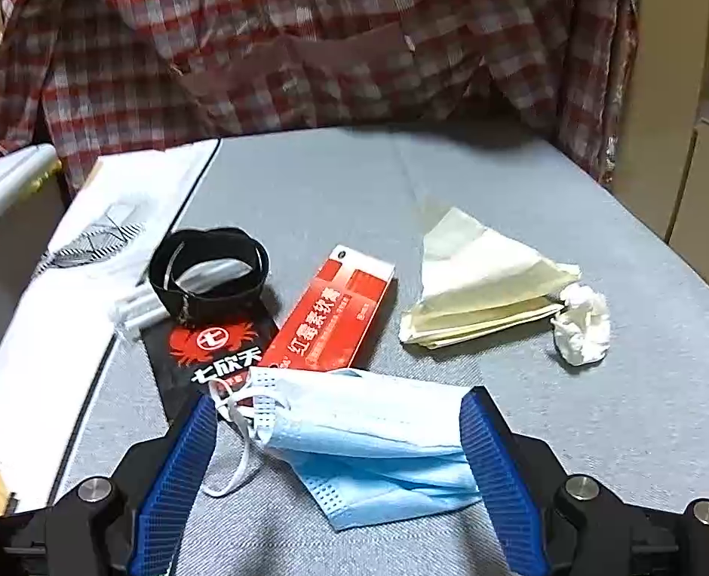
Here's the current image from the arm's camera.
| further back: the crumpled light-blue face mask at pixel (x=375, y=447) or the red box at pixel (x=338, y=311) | the red box |
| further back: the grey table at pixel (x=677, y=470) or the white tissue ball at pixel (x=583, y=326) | the white tissue ball |
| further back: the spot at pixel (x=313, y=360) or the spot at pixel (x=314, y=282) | the spot at pixel (x=314, y=282) |
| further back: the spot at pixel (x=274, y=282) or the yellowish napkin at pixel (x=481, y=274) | the spot at pixel (x=274, y=282) |
